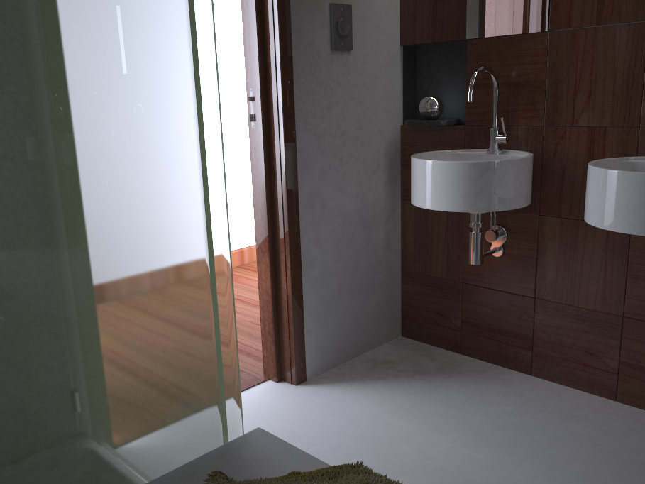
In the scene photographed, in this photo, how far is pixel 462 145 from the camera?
2.48 metres

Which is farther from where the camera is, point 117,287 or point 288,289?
point 288,289

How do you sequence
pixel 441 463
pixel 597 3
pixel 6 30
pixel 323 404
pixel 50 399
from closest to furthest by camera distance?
pixel 6 30, pixel 50 399, pixel 441 463, pixel 597 3, pixel 323 404

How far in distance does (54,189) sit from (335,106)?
5.20 ft

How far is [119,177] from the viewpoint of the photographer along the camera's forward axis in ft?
3.25

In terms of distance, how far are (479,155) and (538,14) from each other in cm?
51

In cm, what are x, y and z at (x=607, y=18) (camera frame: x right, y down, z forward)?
(90, -71, 203)

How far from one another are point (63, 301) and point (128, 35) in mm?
422

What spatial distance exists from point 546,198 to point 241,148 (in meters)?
2.27

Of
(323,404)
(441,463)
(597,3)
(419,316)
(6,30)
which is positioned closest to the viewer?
(6,30)

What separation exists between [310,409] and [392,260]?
815 millimetres

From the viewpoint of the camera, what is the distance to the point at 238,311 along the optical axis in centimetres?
327

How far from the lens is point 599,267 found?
2.19 m

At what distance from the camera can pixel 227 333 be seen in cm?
119

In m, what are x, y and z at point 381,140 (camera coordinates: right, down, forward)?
(0.24, -0.42, 2.60)

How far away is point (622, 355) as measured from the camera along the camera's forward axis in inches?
86.4

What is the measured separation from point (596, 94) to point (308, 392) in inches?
57.0

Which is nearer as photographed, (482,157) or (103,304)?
(103,304)

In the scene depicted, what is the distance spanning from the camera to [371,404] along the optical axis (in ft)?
7.46

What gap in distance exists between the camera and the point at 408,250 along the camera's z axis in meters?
2.77

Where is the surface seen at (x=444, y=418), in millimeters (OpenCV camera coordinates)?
(418, 605, 2163)

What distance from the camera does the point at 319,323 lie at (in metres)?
2.48

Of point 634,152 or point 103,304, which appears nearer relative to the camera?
point 103,304
